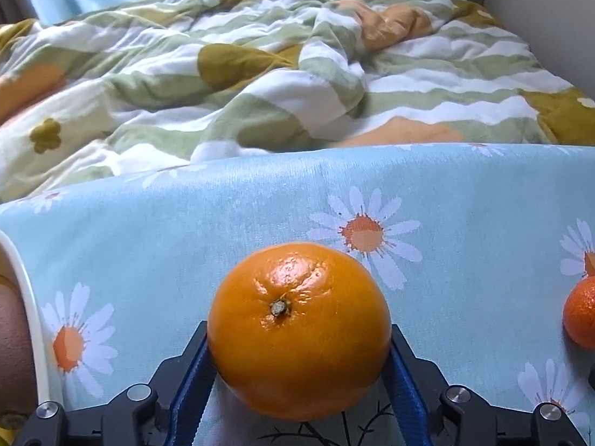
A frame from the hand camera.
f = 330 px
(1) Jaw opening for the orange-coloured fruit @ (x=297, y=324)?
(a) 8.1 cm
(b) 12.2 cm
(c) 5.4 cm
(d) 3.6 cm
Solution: (c) 5.4 cm
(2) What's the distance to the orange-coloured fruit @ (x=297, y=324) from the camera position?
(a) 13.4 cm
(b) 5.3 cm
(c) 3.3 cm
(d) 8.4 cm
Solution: (d) 8.4 cm
